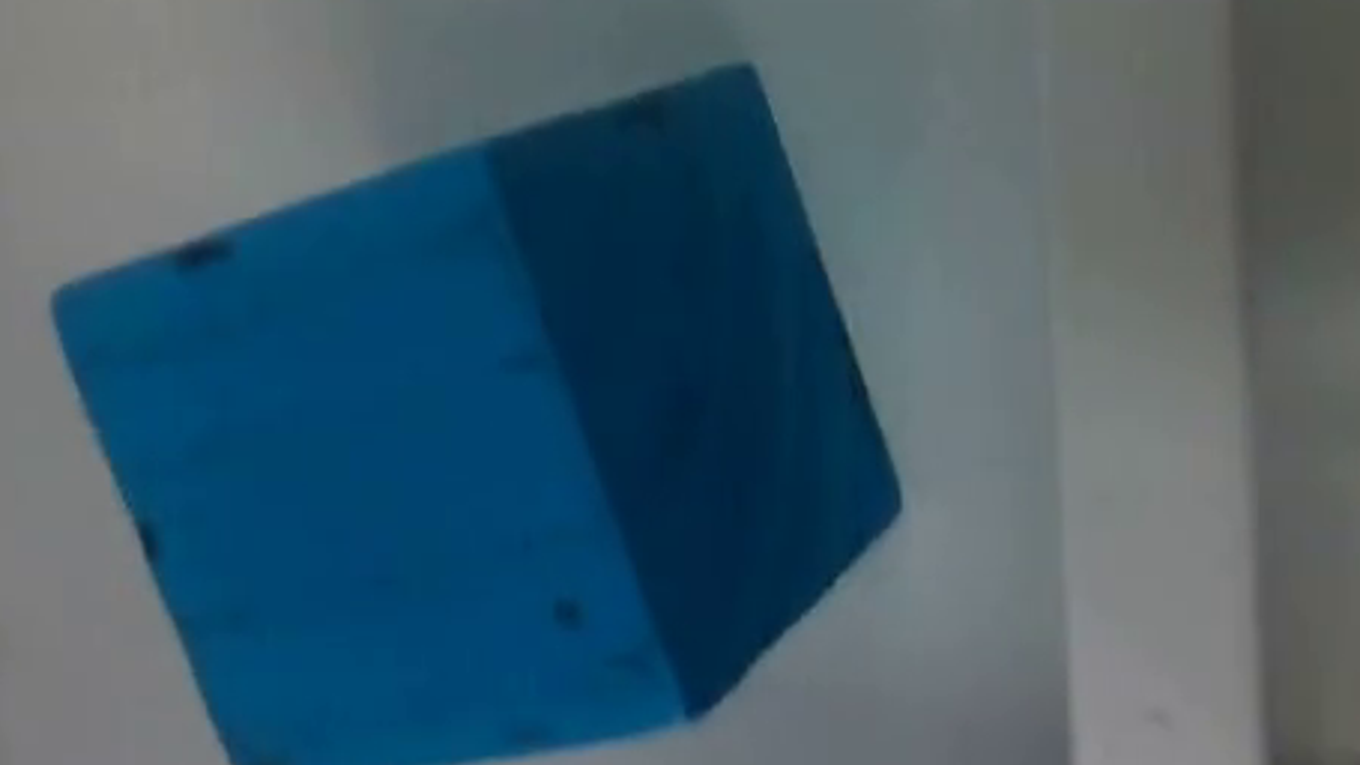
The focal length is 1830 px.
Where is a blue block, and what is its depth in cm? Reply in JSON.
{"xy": [446, 452], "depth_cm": 15.2}
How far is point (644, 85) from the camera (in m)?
0.206
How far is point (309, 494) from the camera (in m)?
0.158
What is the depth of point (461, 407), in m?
0.150
